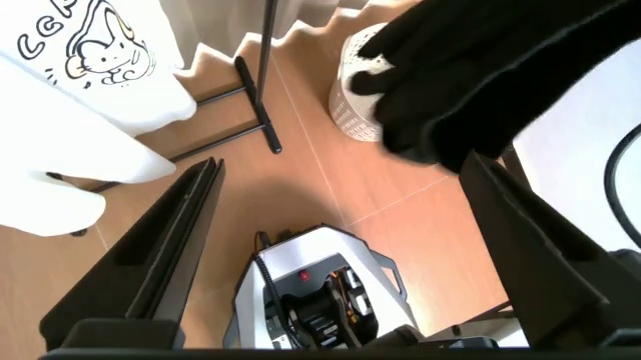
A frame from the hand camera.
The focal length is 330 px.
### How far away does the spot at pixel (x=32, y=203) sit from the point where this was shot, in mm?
About 370 mm

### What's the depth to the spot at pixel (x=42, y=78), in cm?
About 43.3 cm

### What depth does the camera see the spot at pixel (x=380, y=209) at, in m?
About 1.383 m

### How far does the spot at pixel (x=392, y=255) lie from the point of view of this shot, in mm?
About 1381 mm

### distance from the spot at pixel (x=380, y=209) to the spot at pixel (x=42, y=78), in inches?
About 46.0 in

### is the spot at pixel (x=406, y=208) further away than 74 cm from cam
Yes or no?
Yes

